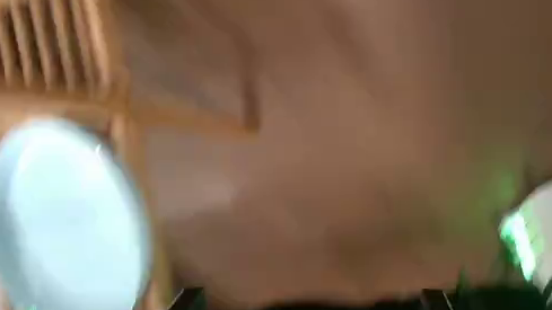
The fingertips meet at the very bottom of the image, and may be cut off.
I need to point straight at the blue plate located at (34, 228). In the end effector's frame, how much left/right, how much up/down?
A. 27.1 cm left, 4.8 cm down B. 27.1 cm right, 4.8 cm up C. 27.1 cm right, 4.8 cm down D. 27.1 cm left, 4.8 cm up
A. 27.1 cm left, 4.8 cm down
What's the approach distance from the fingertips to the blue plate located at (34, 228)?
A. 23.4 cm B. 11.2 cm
A. 23.4 cm
